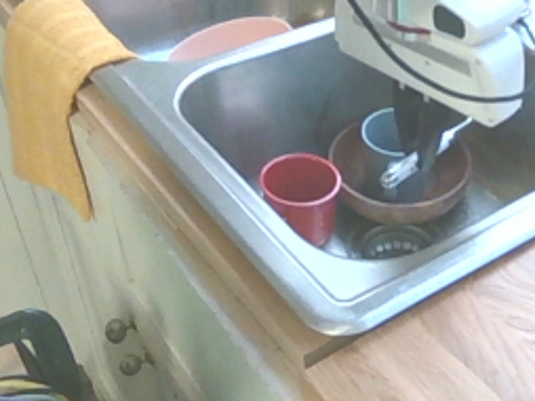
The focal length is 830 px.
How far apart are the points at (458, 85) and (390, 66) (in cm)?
8.1
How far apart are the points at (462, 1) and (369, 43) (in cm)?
13.0
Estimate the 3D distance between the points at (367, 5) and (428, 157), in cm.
16.3
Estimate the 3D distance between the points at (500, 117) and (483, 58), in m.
0.059
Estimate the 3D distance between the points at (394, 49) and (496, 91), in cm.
11.3
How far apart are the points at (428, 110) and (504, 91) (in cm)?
9.5
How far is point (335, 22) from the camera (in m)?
0.780
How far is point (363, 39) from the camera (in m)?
0.761
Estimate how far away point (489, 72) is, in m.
0.653
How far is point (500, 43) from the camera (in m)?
0.662
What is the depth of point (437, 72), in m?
0.705
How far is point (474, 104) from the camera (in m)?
0.687
